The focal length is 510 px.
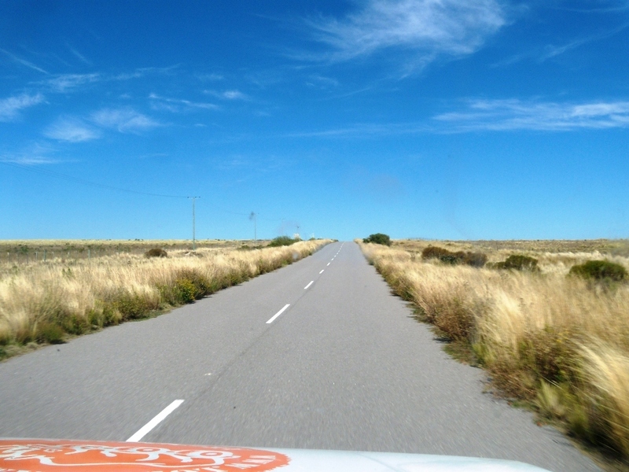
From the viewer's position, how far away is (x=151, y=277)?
57.0ft

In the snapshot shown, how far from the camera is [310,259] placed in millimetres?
51188

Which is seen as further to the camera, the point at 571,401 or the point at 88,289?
the point at 88,289

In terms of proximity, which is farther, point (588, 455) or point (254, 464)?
point (588, 455)

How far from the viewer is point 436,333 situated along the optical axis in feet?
37.1

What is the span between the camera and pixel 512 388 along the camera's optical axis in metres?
6.57

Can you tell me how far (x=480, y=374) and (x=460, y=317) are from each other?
3.04 meters

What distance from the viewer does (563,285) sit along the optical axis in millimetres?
10539

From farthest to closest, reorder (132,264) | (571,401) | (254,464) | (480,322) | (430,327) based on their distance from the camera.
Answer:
(132,264)
(430,327)
(480,322)
(571,401)
(254,464)

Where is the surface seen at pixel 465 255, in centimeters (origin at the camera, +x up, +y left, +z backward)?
(-135, -1053, -3559)

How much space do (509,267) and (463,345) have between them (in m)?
15.4

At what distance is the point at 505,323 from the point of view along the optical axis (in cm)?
782

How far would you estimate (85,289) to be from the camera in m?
12.9

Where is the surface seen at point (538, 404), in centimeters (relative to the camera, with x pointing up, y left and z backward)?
(-194, -259, -587)

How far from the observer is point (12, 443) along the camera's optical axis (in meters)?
3.89

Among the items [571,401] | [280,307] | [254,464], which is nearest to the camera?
[254,464]

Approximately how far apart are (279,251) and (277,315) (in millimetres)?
34608

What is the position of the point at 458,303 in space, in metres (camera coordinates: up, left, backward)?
(-1.46, -3.12, -11.02)

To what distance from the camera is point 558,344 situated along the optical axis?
6.57m

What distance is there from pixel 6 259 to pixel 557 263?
46.1 m

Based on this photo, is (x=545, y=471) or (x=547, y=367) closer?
(x=545, y=471)

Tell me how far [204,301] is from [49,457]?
1423 cm

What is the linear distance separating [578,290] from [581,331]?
3.36m
